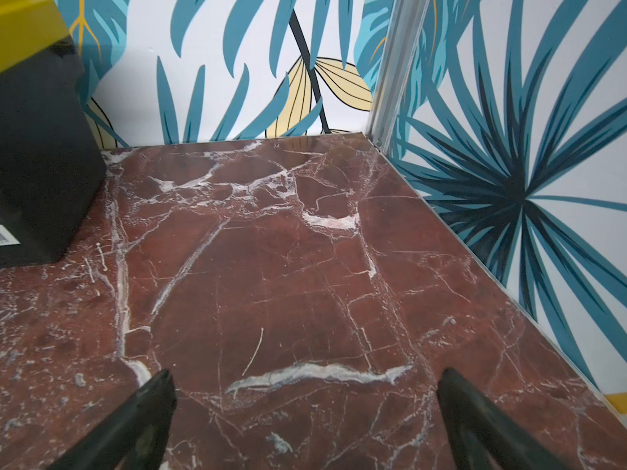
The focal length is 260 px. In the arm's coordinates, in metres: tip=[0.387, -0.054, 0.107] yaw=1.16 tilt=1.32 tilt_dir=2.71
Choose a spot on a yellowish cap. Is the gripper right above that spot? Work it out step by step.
Yellowish cap: pixel (22, 25)
Going straight down, the gripper lands at: (295, 449)
Error right in the picture: about -0.207 m
Error up in the picture: about 0.189 m
Picture right, in the arm's axes = (cos(yaw), sin(yaw)) = (cos(1.16), sin(1.16)) = (0.399, 0.917)
Picture up, in the arm's axes = (-sin(yaw), cos(yaw)) = (-0.917, 0.399)
Move = error right * picture right + error up * picture up = -0.207 * (0.399, 0.917) + 0.189 * (-0.917, 0.399) = (-0.256, -0.114) m
Target = tip + move = (0.387, -0.054) + (-0.256, -0.114) = (0.131, -0.168) m
Distance to move = sqrt((-0.256)^2 + (-0.114)^2) = 0.280 m
Lined up (within 0.02 m)? 0.280 >= 0.02, so no
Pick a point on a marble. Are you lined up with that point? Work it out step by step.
Marble: pixel (260, 266)
Going straight down, the gripper lands at: (295, 449)
Error right in the picture: about -0.038 m
Error up in the picture: about 0.126 m
Picture right, in the arm's axes = (cos(yaw), sin(yaw)) = (cos(1.16), sin(1.16)) = (0.399, 0.917)
Picture up, in the arm's axes = (-sin(yaw), cos(yaw)) = (-0.917, 0.399)
Move = error right * picture right + error up * picture up = -0.038 * (0.399, 0.917) + 0.126 * (-0.917, 0.399) = (-0.131, 0.015) m
Target = tip + move = (0.387, -0.054) + (-0.131, 0.015) = (0.256, -0.039) m
Distance to move = sqrt((-0.131)^2 + 0.015^2) = 0.132 m
Lined up (within 0.02 m)? 0.132 >= 0.02, so no
